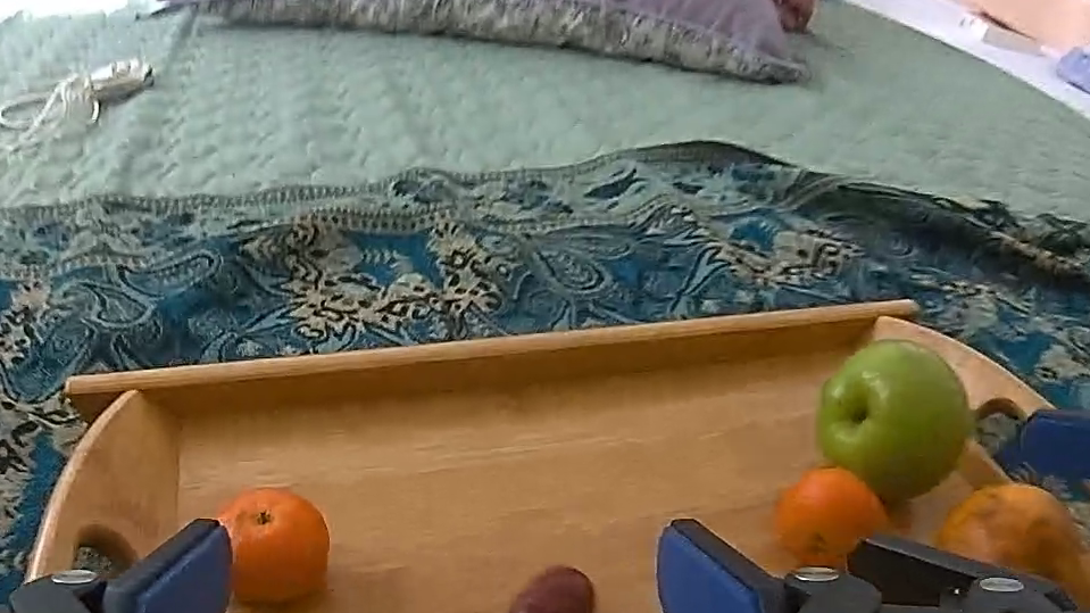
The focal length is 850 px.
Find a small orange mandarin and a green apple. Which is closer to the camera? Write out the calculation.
Small orange mandarin: at (277, 541), depth ≈ 22.9 cm
Green apple: at (892, 421), depth ≈ 25.4 cm
Depths: 22.9 < 25.4
Answer: small orange mandarin
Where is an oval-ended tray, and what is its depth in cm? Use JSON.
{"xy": [455, 450], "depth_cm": 29.9}
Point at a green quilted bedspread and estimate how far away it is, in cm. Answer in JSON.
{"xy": [455, 109], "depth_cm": 64.4}
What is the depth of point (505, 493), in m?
0.283
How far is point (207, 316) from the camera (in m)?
0.370
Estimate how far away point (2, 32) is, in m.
0.900
